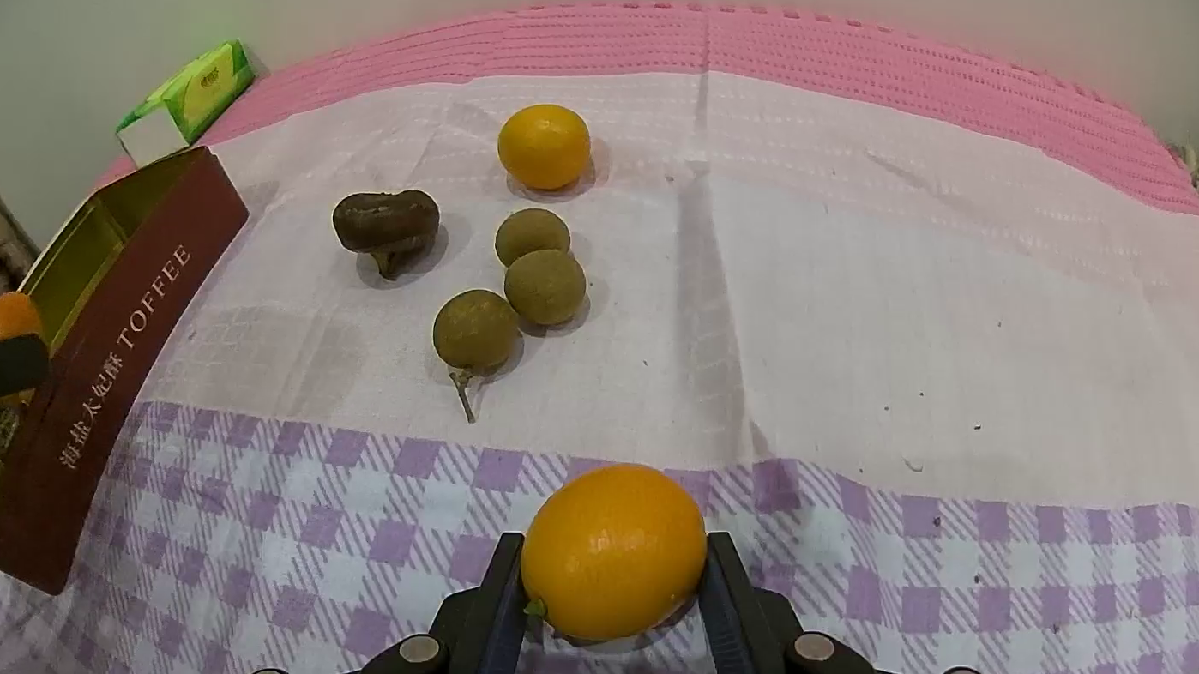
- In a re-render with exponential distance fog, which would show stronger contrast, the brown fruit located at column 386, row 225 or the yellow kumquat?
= the yellow kumquat
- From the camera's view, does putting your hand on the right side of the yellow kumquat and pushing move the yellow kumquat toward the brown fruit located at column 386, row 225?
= yes
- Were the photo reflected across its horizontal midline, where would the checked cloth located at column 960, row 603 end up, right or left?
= right
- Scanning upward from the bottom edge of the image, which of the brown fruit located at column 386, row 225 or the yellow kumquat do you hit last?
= the brown fruit
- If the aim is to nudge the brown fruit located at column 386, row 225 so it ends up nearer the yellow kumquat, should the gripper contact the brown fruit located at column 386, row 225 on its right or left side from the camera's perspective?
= left
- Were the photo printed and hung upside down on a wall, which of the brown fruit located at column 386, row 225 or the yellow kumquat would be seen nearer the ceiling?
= the yellow kumquat
